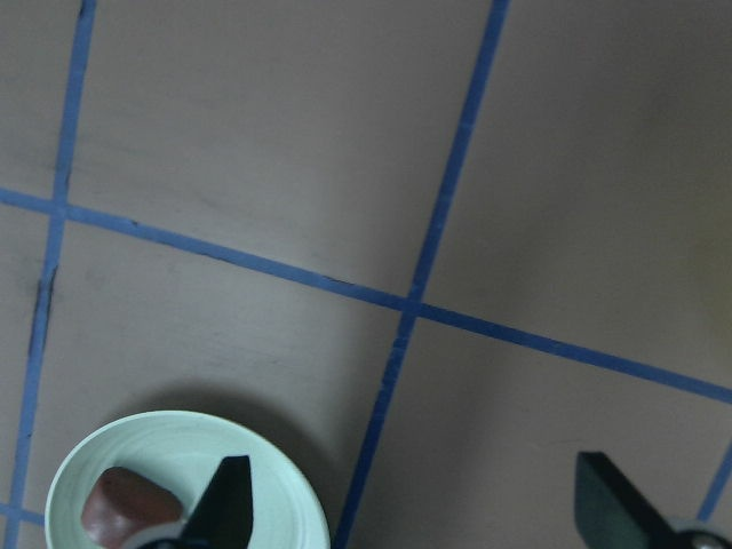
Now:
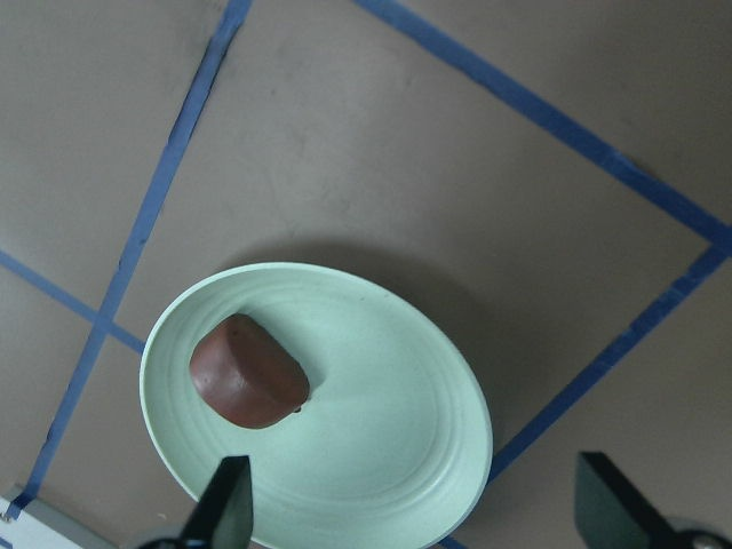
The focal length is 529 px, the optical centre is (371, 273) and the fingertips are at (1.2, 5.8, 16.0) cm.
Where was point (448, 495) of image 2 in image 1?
out of view
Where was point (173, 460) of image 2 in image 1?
out of view
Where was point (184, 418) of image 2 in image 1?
out of view
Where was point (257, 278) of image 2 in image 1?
[117, 435]
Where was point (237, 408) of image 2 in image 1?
[124, 542]
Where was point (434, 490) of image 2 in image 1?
out of view
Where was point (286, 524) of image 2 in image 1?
out of view
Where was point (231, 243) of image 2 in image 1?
[93, 415]
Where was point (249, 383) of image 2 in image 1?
[130, 518]
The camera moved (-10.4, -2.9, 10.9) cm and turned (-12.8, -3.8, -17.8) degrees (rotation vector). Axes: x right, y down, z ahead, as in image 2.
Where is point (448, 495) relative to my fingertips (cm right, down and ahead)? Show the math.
Same point in image 1: out of view, so can't triangulate
Estimated depth ≈ 29.6 cm
Right of the camera = (x − centre x) × depth ÷ focal length = (448 − 371) × 29.6 ÷ 529 = 4.3 cm
Down from the camera = (y − centre y) × depth ÷ focal length = (495 − 273) × 29.6 ÷ 529 = 12.4 cm
Offset = (right, down, depth) − fingertips = (4.3, 12.4, 29.6) − (1.2, 5.8, 16.0) = (3.1, 6.6, 13.6) cm
Would the fingertips close on that exact spot? no
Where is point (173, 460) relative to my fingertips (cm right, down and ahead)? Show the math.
Same point in image 1: out of view, so can't triangulate
Estimated depth ≈ 32.0 cm
Right of the camera = (x − centre x) × depth ÷ focal length = (173 − 371) × 32.0 ÷ 529 = -12.0 cm
Down from the camera = (y − centre y) × depth ÷ focal length = (460 − 273) × 32.0 ÷ 529 = 11.3 cm
Offset = (right, down, depth) − fingertips = (-12.0, 11.3, 32.0) − (1.2, 5.8, 16.0) = (-13.2, 5.5, 16.0) cm
Would the fingertips close on that exact spot? no
